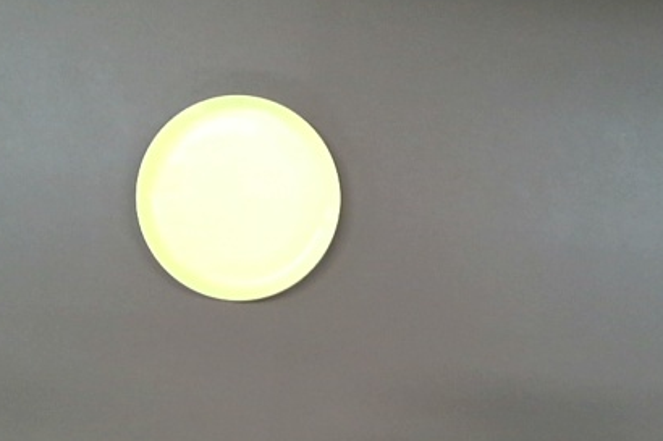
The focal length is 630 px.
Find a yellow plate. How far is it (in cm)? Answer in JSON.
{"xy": [236, 191], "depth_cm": 58.0}
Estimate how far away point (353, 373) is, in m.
0.59
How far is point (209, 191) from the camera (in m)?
0.58
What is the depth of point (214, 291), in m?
0.58
